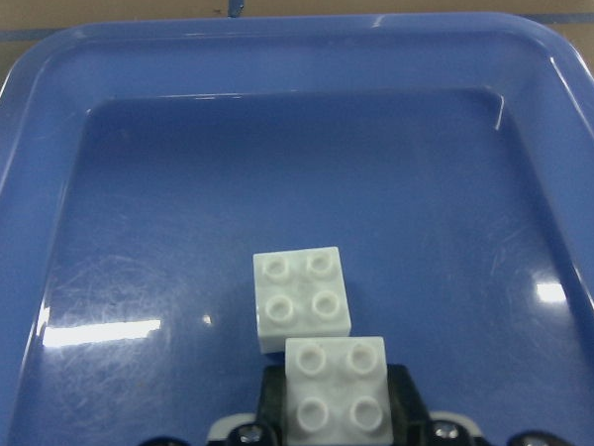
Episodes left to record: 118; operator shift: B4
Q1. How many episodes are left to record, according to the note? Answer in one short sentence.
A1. There are 118 episodes left to record.

Q2. Check whether the distance from the camera to the held block at (338, 391) exceeds 0.2 metres. Answer yes or no.
A2. no

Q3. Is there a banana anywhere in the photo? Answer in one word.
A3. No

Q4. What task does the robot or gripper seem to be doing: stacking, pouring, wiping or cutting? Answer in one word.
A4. Stacking

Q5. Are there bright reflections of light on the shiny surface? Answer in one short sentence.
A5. Yes, bright reflections show on the shiny surface.

